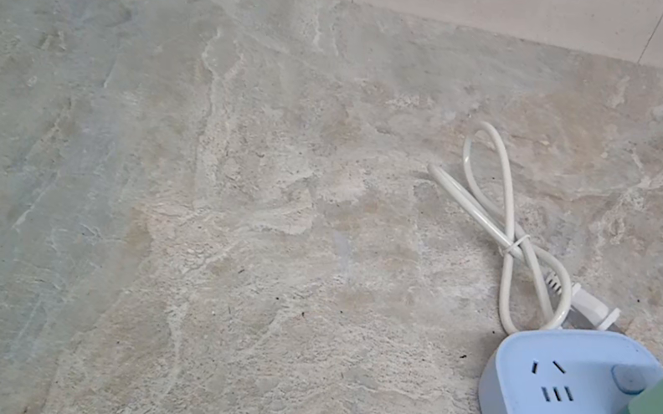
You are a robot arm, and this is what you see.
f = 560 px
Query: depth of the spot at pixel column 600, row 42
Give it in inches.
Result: approximately 24.8 in
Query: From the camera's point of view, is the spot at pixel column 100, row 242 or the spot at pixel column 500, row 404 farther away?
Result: the spot at pixel column 100, row 242
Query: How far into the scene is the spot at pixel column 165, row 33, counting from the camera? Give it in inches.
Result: approximately 18.6 in
